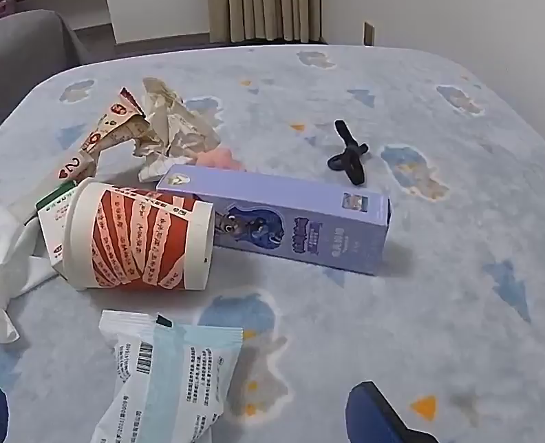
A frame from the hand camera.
the point at (513,160) depth: 41.3 cm
the point at (54,196) depth: 28.8 cm
the point at (25,386) depth: 20.0 cm
the point at (385,32) depth: 121.2 cm
the point at (3,287) depth: 23.7 cm
the point at (497,257) depth: 29.7 cm
depth reading for the point at (108,271): 22.7 cm
Euclidean distance the point at (3,287) to the point at (54,196): 8.3 cm
